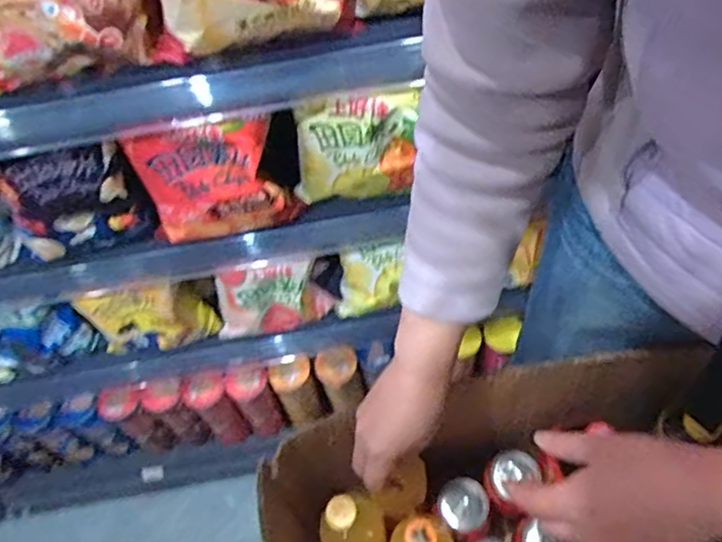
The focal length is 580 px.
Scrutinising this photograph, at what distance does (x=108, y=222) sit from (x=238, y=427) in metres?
0.52

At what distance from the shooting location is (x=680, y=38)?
0.24 meters

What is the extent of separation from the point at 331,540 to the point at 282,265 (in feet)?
1.10

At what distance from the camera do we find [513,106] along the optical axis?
37.2cm

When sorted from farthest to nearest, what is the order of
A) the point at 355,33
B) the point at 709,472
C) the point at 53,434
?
the point at 53,434, the point at 355,33, the point at 709,472

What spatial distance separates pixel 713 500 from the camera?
31.2 cm

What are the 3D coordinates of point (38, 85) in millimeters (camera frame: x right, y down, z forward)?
(-282, -162, 504)

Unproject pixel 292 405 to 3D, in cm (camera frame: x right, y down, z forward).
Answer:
(-11.3, 22.3, 95.5)

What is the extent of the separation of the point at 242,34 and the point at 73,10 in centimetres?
12.7

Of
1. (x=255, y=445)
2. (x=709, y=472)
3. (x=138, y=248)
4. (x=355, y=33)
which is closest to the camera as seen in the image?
(x=709, y=472)

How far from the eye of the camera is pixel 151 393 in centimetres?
93.8

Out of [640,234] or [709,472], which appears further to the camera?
[640,234]

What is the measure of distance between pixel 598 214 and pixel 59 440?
936 millimetres

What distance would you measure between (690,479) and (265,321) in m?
0.62

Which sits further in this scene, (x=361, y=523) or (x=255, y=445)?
(x=255, y=445)

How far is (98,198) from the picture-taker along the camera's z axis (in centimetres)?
61.6

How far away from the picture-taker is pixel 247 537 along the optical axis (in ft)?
3.64

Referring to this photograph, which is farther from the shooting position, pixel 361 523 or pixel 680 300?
pixel 361 523

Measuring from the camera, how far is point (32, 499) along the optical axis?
3.645 feet

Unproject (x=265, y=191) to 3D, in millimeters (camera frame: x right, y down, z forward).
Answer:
(-100, -84, 608)

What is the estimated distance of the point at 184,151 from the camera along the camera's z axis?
1.861ft

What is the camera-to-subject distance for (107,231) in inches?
25.40

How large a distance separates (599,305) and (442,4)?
1.085 feet
